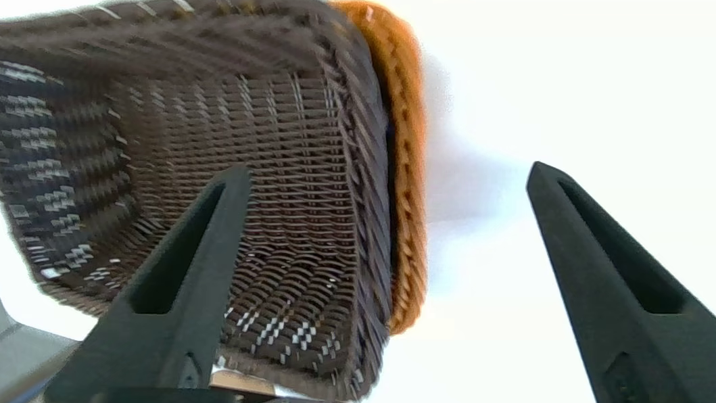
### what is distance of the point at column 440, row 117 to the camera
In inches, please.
13.5

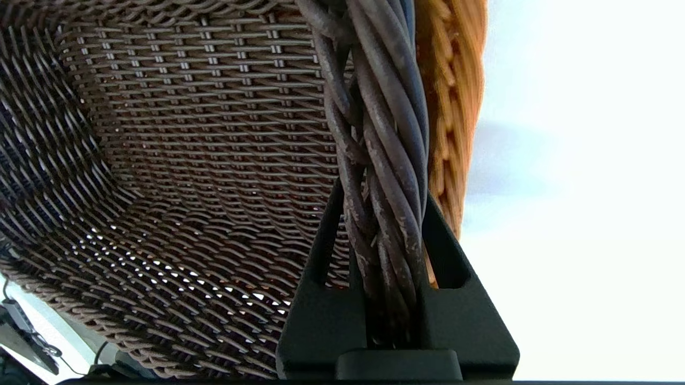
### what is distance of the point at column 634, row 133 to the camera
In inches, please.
8.6

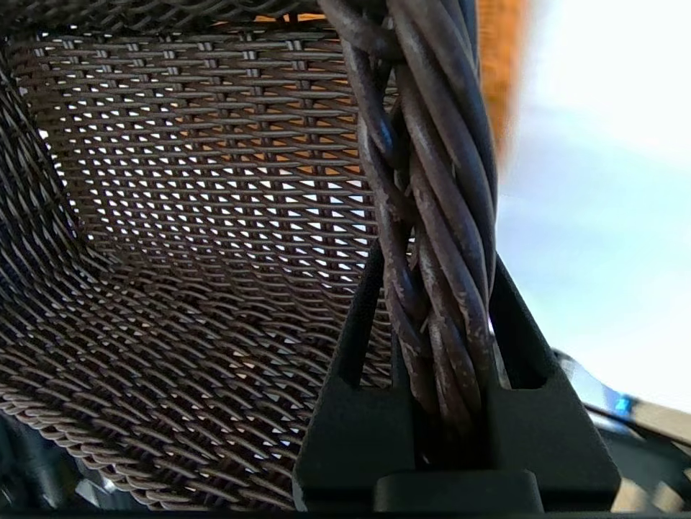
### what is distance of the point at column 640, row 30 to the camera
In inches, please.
13.0

